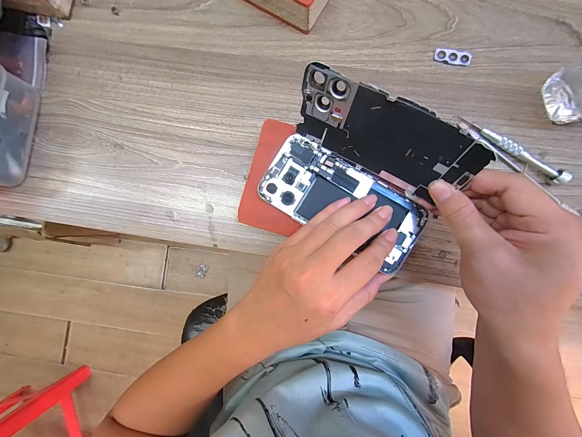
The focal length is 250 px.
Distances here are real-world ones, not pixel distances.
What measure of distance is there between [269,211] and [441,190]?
157mm

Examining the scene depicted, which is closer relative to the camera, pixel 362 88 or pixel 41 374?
pixel 362 88

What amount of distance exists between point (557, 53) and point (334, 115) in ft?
0.980

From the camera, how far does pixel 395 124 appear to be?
0.654 ft

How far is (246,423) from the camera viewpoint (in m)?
0.245

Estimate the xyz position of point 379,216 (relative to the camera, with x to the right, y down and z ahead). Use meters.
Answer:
(0.083, -0.002, 0.232)

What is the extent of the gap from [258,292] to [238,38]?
1.006 feet

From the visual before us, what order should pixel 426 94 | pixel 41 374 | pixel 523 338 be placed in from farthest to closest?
pixel 41 374, pixel 426 94, pixel 523 338

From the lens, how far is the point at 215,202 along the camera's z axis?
30.1 cm

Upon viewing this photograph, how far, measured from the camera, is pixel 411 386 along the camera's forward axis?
0.377 metres

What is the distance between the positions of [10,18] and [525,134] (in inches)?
25.10

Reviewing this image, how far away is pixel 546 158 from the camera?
0.283 meters

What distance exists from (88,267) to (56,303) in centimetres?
21.4

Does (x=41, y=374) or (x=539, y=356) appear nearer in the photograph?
(x=539, y=356)

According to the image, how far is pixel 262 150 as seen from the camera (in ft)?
0.856

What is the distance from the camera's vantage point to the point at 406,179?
0.227 m

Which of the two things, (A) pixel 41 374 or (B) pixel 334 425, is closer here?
(B) pixel 334 425

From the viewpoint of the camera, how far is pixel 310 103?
223mm

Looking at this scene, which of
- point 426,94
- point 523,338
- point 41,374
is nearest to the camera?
point 523,338

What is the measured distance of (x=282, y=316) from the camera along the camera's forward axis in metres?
0.215

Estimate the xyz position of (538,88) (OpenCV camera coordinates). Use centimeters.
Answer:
(28.9, -15.2, 28.7)

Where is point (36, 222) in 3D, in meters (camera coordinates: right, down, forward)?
(-0.841, 0.015, 0.811)

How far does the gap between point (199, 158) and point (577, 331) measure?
5.439ft
